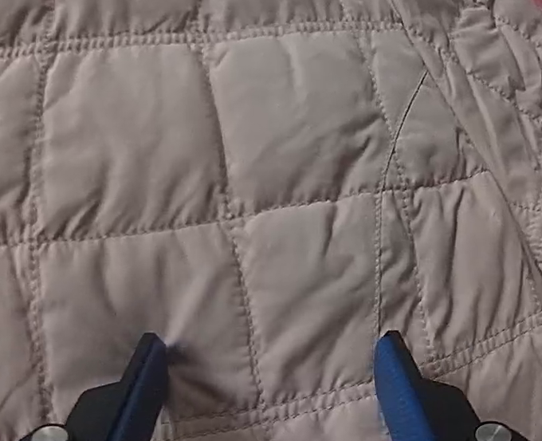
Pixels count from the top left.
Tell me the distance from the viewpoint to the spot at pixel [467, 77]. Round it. roughly 20 centimeters
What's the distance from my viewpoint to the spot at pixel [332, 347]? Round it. roughly 14 centimeters
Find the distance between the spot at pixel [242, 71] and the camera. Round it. roughly 17 centimeters
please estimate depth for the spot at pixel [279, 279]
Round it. roughly 15 centimeters
